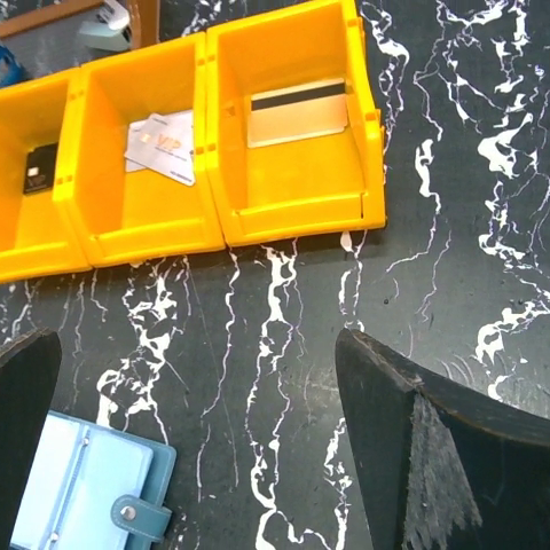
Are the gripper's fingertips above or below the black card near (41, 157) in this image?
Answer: Below.
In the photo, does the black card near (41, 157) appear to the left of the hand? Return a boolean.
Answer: True
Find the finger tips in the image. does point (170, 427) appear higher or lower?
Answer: Lower.
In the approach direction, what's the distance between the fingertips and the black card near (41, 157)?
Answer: 35.5 centimetres.
